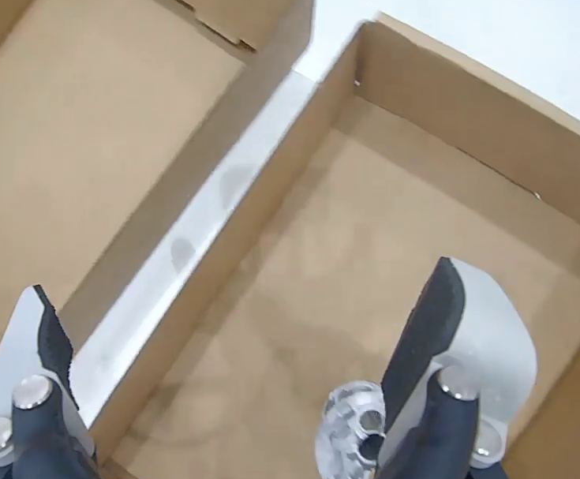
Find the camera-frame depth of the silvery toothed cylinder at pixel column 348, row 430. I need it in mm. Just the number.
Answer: 181
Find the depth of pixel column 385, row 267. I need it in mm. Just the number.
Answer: 243
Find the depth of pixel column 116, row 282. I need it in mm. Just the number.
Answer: 236
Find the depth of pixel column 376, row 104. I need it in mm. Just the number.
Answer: 255
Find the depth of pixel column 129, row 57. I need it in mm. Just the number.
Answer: 269
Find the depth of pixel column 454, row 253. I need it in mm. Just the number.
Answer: 239
